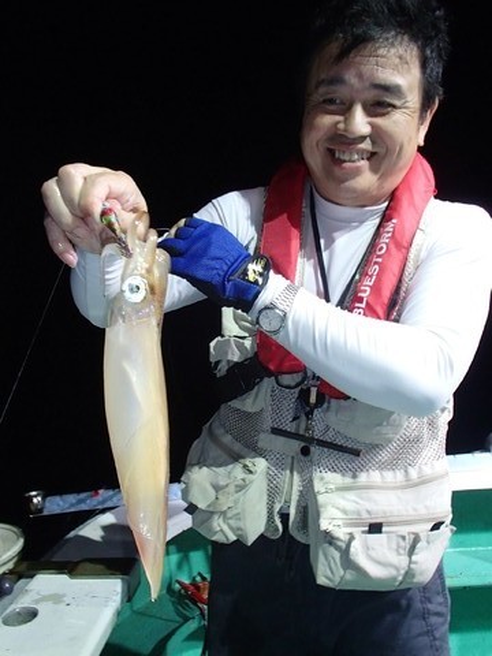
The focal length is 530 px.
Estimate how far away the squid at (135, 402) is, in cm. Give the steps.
Opposite edges: (147, 225), (154, 599)
Actual span ~ 38.4 cm
Span in the image = sqrt((154 - 147)**2 + (599 - 225)**2) = 374 px
Depth = focal length * actual span / span in the image = 530 * 38.4 / 374 = 54.4 cm
